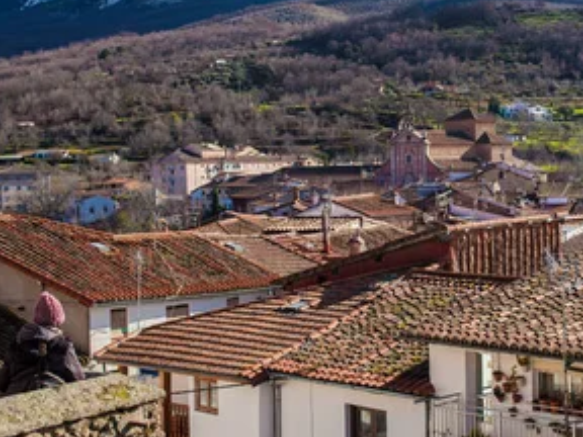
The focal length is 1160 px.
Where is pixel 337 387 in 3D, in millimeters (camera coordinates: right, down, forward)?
(609, 2249, 15448)

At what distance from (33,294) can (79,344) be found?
1.42 metres

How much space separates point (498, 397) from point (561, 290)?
2005 millimetres

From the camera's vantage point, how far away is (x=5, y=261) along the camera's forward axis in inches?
888

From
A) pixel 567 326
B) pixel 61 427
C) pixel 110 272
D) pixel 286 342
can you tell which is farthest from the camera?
pixel 110 272

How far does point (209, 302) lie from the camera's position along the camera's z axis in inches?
941

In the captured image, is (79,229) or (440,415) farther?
(79,229)

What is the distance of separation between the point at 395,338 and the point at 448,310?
3.53 feet

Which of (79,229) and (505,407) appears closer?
(505,407)

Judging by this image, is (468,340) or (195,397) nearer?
(468,340)

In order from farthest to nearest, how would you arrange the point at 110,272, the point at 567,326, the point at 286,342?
the point at 110,272 > the point at 286,342 > the point at 567,326

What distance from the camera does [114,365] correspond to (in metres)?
18.5

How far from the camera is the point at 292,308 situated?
1854 cm

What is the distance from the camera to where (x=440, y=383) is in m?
14.4

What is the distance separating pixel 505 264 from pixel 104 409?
1492cm

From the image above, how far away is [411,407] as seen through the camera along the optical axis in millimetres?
14794

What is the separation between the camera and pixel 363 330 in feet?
55.4

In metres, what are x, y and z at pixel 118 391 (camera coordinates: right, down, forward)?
(-0.78, 0.78, 5.35)

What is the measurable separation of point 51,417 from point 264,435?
459 inches

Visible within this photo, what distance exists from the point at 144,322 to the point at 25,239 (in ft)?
11.4

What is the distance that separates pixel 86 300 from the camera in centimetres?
2139

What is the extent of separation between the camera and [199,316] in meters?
19.4

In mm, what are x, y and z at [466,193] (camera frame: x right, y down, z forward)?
(11809, -1698, 77448)
